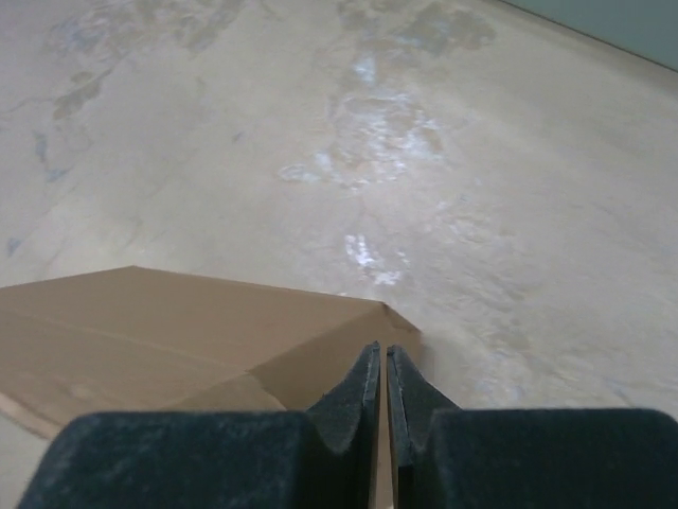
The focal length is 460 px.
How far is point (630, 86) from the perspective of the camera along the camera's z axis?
245 mm

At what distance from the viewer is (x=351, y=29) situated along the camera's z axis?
33.8 centimetres

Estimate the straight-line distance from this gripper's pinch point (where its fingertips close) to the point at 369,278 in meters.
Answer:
0.137

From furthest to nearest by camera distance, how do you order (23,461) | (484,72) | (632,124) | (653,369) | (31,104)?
1. (31,104)
2. (23,461)
3. (484,72)
4. (632,124)
5. (653,369)

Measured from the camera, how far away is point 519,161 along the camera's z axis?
26.2 centimetres

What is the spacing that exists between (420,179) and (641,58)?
0.145 m

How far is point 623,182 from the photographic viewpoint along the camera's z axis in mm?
235

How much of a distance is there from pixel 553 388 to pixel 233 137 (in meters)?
0.279

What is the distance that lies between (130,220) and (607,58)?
355mm

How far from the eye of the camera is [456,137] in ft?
0.927

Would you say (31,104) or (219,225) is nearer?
(219,225)

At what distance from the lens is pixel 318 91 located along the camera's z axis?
33.6 centimetres

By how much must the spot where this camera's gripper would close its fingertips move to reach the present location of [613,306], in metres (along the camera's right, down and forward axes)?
(0.127, -0.001, 0.075)

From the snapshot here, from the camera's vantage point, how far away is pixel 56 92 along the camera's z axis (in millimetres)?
463

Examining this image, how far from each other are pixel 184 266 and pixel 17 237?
0.191 metres

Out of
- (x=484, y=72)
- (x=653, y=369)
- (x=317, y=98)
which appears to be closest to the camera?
(x=653, y=369)

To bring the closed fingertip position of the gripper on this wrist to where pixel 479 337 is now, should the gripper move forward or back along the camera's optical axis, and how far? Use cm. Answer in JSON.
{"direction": "forward", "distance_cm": 10.0}

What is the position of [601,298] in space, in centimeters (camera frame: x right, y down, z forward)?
(13.7, 2.3, 22.6)

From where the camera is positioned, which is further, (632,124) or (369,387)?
(632,124)

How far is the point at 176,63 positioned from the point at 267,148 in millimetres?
137

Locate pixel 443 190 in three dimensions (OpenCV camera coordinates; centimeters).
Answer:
(6.4, -3.9, 27.7)

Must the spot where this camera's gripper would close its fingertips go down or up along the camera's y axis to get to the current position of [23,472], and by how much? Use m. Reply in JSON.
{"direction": "down", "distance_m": 0.132}

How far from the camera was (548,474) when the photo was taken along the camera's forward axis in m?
0.029

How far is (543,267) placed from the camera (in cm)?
24.1

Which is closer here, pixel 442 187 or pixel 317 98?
pixel 442 187

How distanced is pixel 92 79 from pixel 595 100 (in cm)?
42.7

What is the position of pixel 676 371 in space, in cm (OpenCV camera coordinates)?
(16.3, 5.7, 20.4)
